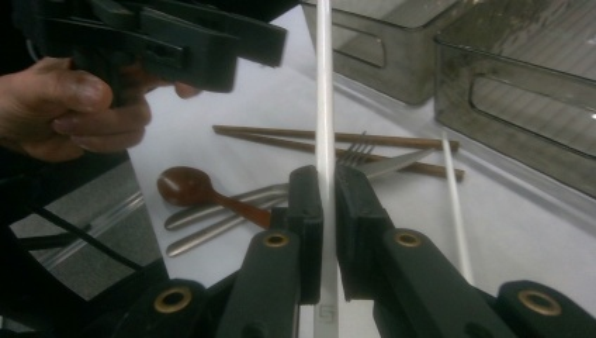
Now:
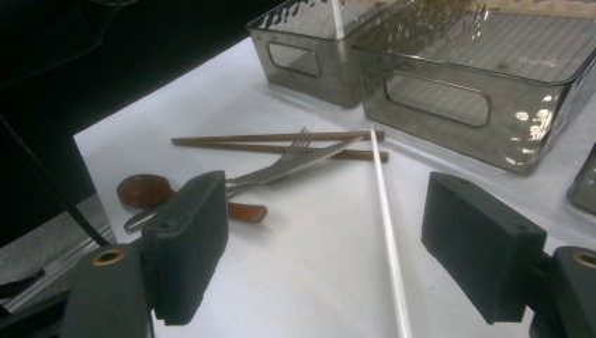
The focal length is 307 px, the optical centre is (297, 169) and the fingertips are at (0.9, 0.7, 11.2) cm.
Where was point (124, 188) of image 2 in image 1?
[164, 180]
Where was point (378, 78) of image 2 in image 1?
[463, 80]
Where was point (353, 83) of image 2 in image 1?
[424, 78]
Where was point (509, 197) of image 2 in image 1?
out of view
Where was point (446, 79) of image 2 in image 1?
[550, 91]
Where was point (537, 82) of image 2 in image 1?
out of view
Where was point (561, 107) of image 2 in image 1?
out of view
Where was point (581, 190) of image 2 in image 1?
out of view
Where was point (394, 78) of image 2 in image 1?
[483, 82]
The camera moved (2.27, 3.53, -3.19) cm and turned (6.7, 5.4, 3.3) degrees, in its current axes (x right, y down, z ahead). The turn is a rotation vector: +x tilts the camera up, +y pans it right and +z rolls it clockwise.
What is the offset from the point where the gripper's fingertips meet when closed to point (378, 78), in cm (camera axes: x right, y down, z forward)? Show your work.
Match in image 1: (463, 80)
Lens distortion: small
Corrected for the turn = (463, 80) rotated by (-6.7, -5.4, -3.3) degrees = (420, 113)
Shift in x = 420 - 378 = 42 px
Pixels from centre = 420 - 297 = 123 px
Depth = (focal length * move right - pixels from centre * move ahead) / shift = (307 * 2.27 - 123 * (-3.19)) / 42 = (696.89 - (-392.37)) / 42 = 1089.26 / 42 = 25.9 cm
Right of the camera = (x - centre x) * depth / focal length = (378 - 297) * 25.9 / 307 = 6.8 cm
Down from the camera = (y - centre y) * depth / focal length = (78 - 169) * 25.9 / 307 = -7.7 cm
From the fingertips = (right, down, depth) - fingertips = (6.8, -7.7, 25.9) - (0.9, 0.7, 11.2) = (5.9, -8.4, 14.7) cm
If I closed now, would that point be between the fingertips? no
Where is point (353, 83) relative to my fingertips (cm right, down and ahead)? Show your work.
Match in image 1: (424, 78)
Lens distortion: small
Corrected for the turn = (424, 78) rotated by (-6.7, -5.4, -3.3) degrees = (384, 112)
Shift in x = 384 - 353 = 31 px
Pixels from centre = 384 - 297 = 87 px
Depth = (focal length * move right - pixels from centre * move ahead) / shift = (307 * 2.27 - 87 * (-3.19)) / 31 = (696.89 - (-277.53)) / 31 = 974.42 / 31 = 31.4 cm
Right of the camera = (x - centre x) * depth / focal length = (353 - 297) * 31.4 / 307 = 5.7 cm
Down from the camera = (y - centre y) * depth / focal length = (83 - 169) * 31.4 / 307 = -8.8 cm
From the fingertips = (right, down, depth) - fingertips = (5.7, -8.8, 31.4) - (0.9, 0.7, 11.2) = (4.8, -9.5, 20.2) cm
If I closed now, would that point be between the fingertips? no
